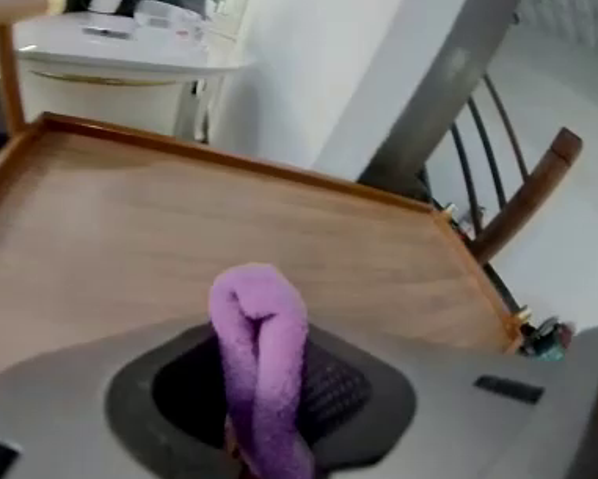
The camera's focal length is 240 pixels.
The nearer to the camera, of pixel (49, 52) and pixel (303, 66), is pixel (49, 52).
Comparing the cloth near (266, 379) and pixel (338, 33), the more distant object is pixel (338, 33).
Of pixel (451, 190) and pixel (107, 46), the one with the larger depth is pixel (451, 190).
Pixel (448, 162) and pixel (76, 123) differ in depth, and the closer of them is pixel (76, 123).
